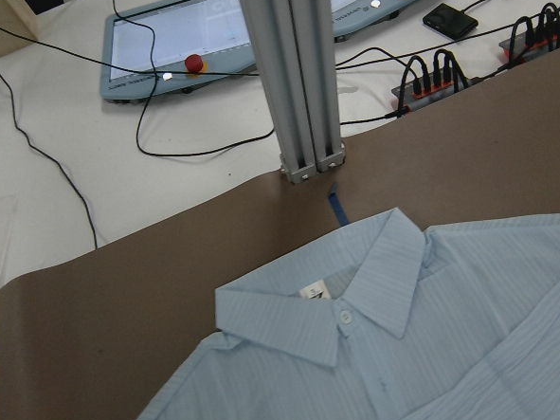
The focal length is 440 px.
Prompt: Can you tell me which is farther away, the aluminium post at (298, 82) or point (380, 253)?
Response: Point (380, 253).

